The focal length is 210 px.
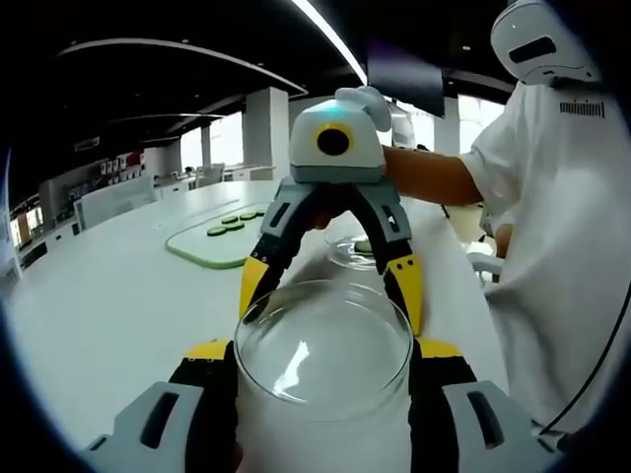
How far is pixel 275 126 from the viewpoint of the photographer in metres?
4.010

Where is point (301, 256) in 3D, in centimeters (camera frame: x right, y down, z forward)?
(-2.5, 1.9, 24.4)

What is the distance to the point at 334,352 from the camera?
0.113 m

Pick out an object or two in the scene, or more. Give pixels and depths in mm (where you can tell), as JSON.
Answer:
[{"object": "petri dish lid", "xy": [323, 340], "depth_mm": 122}, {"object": "green cutting board", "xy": [197, 251], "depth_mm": 244}, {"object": "person", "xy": [562, 246]}, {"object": "white worktop", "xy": [99, 315]}]

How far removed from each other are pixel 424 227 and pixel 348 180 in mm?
229

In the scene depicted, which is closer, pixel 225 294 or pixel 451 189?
pixel 225 294

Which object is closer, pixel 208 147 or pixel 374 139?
pixel 374 139

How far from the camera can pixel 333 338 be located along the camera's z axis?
12.4 centimetres

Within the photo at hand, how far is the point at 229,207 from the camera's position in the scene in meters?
0.507

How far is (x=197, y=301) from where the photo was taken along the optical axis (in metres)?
0.160

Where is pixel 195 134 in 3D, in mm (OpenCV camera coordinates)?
(-3982, -3333, 5055)

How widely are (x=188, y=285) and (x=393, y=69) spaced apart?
1.134 meters

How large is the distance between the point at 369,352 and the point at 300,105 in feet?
19.264

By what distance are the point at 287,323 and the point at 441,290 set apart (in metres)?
0.141

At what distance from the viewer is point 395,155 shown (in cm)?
25.3

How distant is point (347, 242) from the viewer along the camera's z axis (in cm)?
28.0

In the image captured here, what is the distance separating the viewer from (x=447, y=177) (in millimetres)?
260

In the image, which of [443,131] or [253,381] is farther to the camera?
[443,131]
